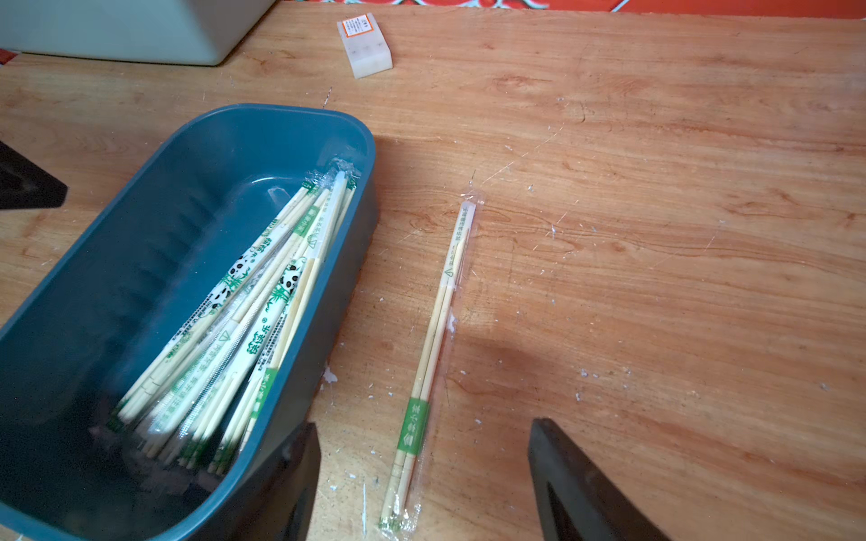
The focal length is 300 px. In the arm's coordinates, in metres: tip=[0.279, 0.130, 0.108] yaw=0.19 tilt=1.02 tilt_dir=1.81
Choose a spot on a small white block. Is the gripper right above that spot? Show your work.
Small white block: at (368, 51)
Spot straight below the gripper: (438, 450)
Gap right in the picture ≈ -0.075 m
Gap up in the picture ≈ 0.377 m
Picture right, in the arm's axes = (cos(yaw), sin(yaw)) = (cos(0.19), sin(0.19)) = (0.982, 0.189)
Picture up, in the arm's axes = (-sin(yaw), cos(yaw)) = (-0.189, 0.982)
Move = gap right × picture right + gap up × picture up = -0.075 × (0.982, 0.189) + 0.377 × (-0.189, 0.982) = (-0.145, 0.356) m
Goal = tip + move = (0.279, 0.130) + (-0.145, 0.356) = (0.134, 0.486) m
Length of the move = √((-0.145)² + 0.356²) = 0.384 m
Lined up (within 0.02 m)? 0.384 ≥ 0.02, so no
